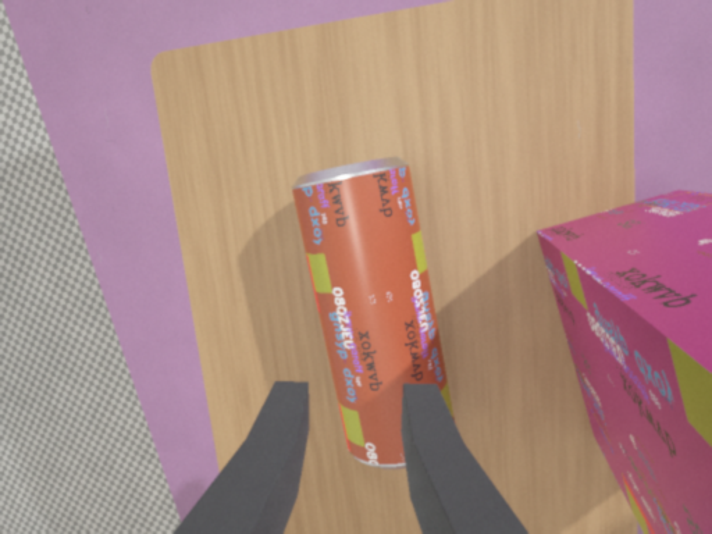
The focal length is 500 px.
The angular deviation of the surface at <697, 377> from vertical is 0 deg.
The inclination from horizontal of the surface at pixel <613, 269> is 90 deg.
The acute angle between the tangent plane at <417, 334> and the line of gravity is 43 deg.
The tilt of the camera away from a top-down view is 16 deg.
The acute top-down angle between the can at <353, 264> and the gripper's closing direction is 78 deg.
